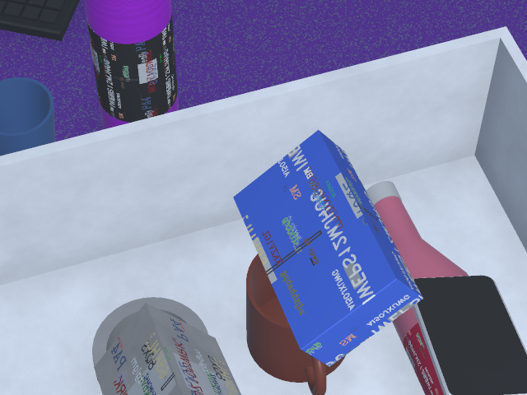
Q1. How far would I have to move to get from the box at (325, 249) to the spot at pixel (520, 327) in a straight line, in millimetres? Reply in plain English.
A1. Close to 242 mm.

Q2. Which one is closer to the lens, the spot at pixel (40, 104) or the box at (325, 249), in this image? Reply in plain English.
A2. The box at (325, 249) is nearer the lens.

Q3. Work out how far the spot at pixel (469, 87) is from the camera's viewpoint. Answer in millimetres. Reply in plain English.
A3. Around 1213 mm.

